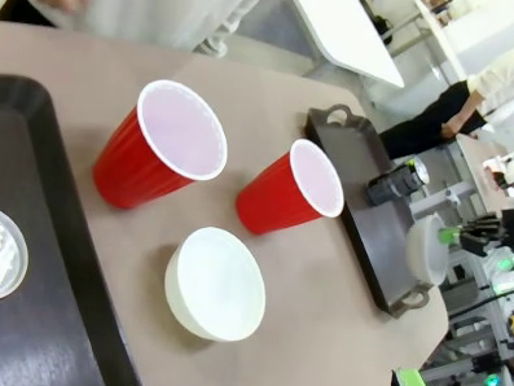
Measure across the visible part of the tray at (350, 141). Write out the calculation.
Real span ≈ 42.3 cm
Opposite edges: (331, 106), (414, 308)
Span in pixels = sqrt((414 - 331)^2 + (308 - 106)^2) = 218 px
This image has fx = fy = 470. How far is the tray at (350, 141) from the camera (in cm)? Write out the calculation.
Distance = focal length * real span / span in pixels = 470 * 42.3 / 218 = 91.2 cm
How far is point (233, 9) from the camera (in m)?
0.63
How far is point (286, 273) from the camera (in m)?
0.61
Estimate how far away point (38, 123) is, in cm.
40.1
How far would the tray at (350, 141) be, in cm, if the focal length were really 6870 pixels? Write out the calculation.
Distance = focal length * real span / span in pixels = 6870 * 42.3 / 218 = 1333.0 cm
